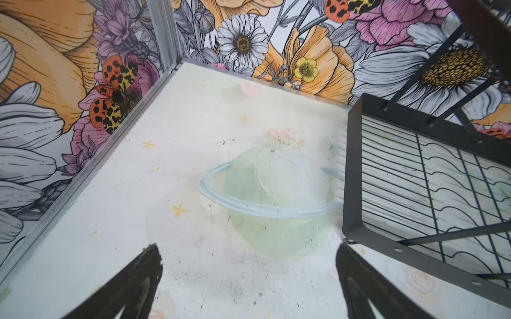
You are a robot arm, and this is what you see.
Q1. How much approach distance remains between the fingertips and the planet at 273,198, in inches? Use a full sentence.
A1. The gripper's remaining advance to be level with the planet at 273,198 is 7.1 inches.

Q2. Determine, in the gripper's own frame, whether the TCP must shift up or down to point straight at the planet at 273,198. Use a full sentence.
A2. In the gripper frame, the vertical direction toward the planet at 273,198 is down.

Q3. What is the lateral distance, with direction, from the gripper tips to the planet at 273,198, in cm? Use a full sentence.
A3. The left/right gap between the gripper fingers and the planet at 273,198 measures 4.5 centimetres to the right.

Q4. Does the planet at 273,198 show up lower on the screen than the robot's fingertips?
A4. No.

